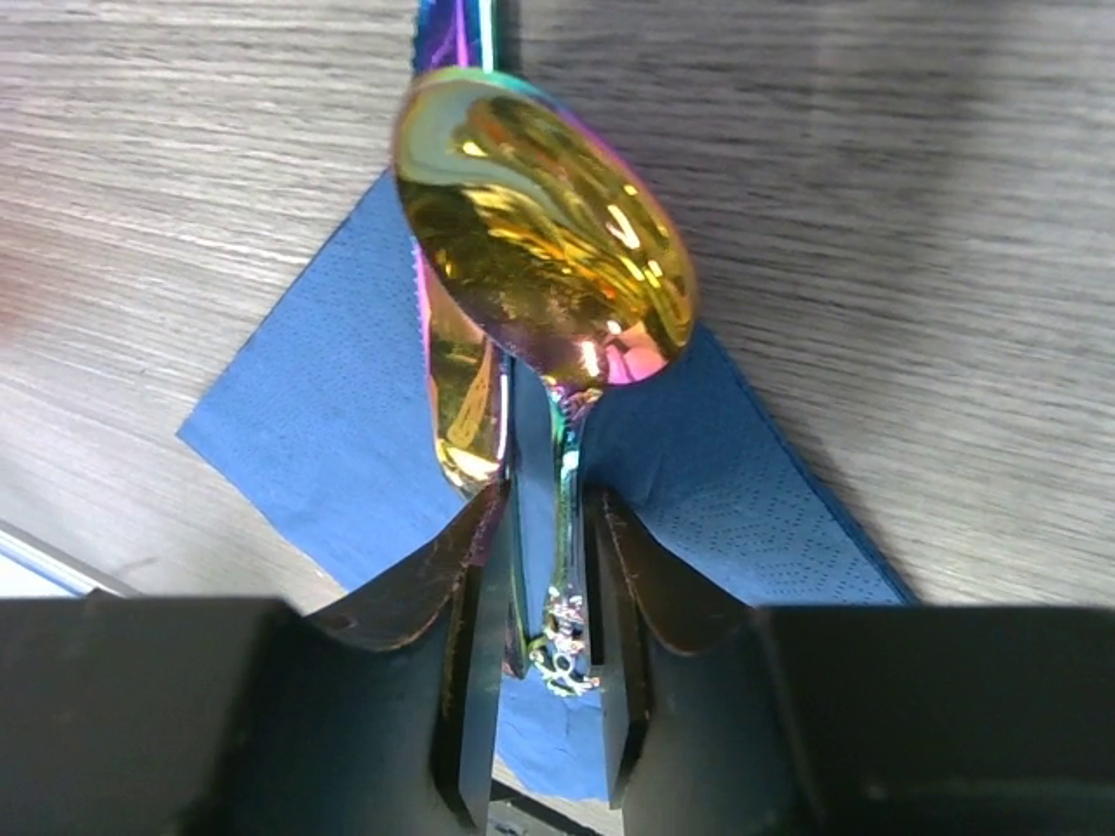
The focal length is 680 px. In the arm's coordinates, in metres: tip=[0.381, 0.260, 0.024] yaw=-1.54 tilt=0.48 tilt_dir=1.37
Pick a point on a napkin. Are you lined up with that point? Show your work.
Napkin: pixel (314, 418)
Spot straight below the gripper: (549, 496)
Error right in the picture ≈ -0.073 m
Error up in the picture ≈ -0.013 m (as if seen from straight overhead; perspective puts the point's pixel above the landing spot)
Picture right, in the arm's axes = (cos(yaw), sin(yaw)) = (cos(-1.54), sin(-1.54)) = (0.031, -1.000)
Picture up, in the arm's axes = (-sin(yaw), cos(yaw)) = (1.000, 0.031)
Move = error right × picture right + error up × picture up = -0.073 × (0.031, -1.000) + (-0.013) × (1.000, 0.031) = (-0.015, 0.073) m
New position = tip + move = (0.381, 0.260) + (-0.015, 0.073) = (0.366, 0.333) m
Distance to move = √((-0.015)² + 0.073²) = 0.075 m
Lined up (within 0.02 m)? 0.075 ≥ 0.02, so no
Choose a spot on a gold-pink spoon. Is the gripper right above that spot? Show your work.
Gold-pink spoon: pixel (540, 227)
Spot straight below the gripper: (549, 496)
Error right in the picture ≈ 0.007 m
Error up in the picture ≈ 0.073 m
Picture right, in the arm's axes = (cos(yaw), sin(yaw)) = (cos(-1.54), sin(-1.54)) = (0.031, -1.000)
Picture up, in the arm's axes = (-sin(yaw), cos(yaw)) = (1.000, 0.031)
Move = error right × picture right + error up × picture up = 0.007 × (0.031, -1.000) + 0.073 × (1.000, 0.031) = (0.073, -0.005) m
New position = tip + move = (0.381, 0.260) + (0.073, -0.005) = (0.454, 0.255) m
Distance to move = √(0.073² + (-0.005)²) = 0.073 m
Lined up (within 0.02 m)? 0.073 ≥ 0.02, so no
